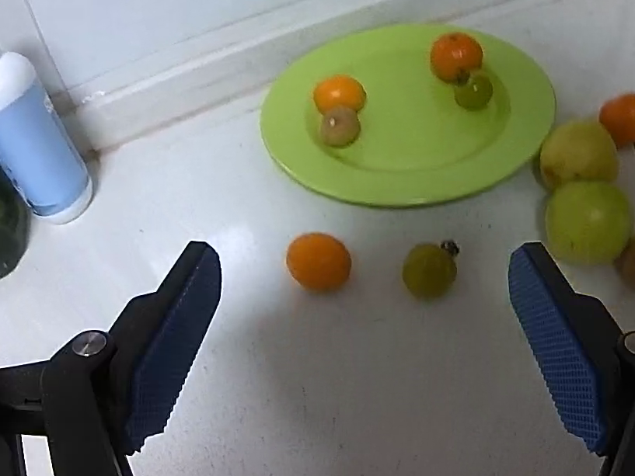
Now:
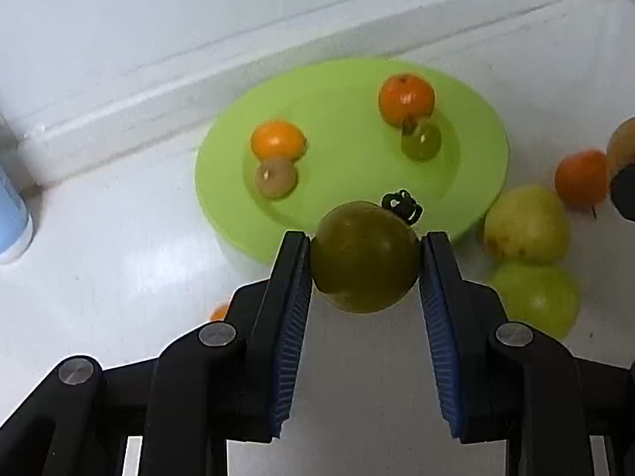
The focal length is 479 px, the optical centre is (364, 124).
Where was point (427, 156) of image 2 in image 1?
[479, 104]
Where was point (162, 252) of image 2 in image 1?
[228, 201]
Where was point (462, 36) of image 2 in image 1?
[500, 8]
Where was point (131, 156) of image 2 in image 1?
[190, 120]
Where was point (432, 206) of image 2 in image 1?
[488, 147]
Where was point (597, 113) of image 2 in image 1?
[632, 73]
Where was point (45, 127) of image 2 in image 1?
[104, 92]
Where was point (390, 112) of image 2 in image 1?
[443, 67]
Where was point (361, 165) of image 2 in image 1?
[418, 115]
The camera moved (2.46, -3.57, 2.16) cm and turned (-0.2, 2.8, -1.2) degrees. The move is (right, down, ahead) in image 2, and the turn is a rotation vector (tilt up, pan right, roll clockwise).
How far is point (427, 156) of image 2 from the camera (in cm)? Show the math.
Match in image 1: (479, 104)
Lens distortion: small
With the camera's turn undone = (479, 104) rotated by (0.2, -2.8, 1.2) degrees = (455, 105)
Disparity in y = 105 - 156 = -51 px
Pixels from centre = 105 - 124 = -19 px
Depth = (focal length * move down - pixels from centre * move ahead) / disparity = (479 * (-3.57) - (-19) * 2.16) / (-51) = (-1710.03 - (-41.04)) / (-51) = -1668.99 / (-51) = 32.7 cm
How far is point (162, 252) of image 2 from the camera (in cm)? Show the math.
Match in image 1: (228, 201)
Lens distortion: too large to triangulate
Depth by eye: about 29.0 cm
